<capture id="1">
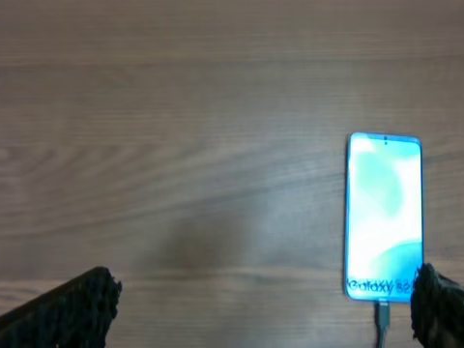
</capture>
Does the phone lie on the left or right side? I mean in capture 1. right
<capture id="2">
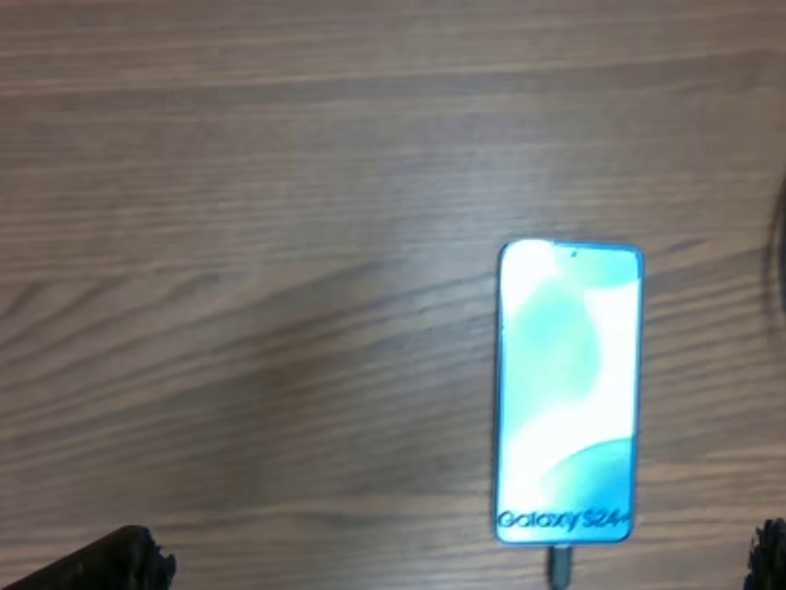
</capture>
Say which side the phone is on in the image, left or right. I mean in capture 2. right
